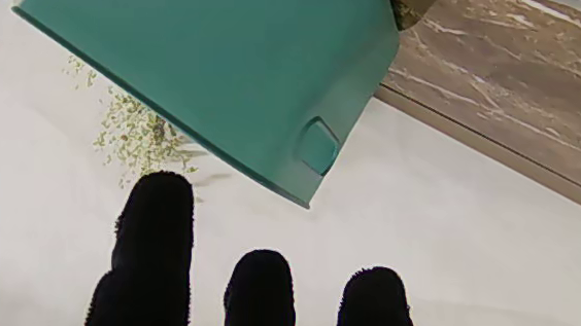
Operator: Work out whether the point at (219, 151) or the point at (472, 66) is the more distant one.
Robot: My answer is the point at (472, 66).
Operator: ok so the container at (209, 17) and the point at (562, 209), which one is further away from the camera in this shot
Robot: The point at (562, 209) is the farther one.
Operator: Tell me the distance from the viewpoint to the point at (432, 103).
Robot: I'd estimate 570 millimeters.
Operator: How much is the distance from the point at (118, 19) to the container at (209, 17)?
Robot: They're about 63 millimeters apart.
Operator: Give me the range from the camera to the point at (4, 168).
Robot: Close to 856 millimeters.
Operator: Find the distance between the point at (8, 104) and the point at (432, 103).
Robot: approx 685 millimeters
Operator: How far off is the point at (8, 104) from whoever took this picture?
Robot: I'd estimate 890 millimeters.
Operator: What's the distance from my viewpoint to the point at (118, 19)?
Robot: 351 millimeters or so.
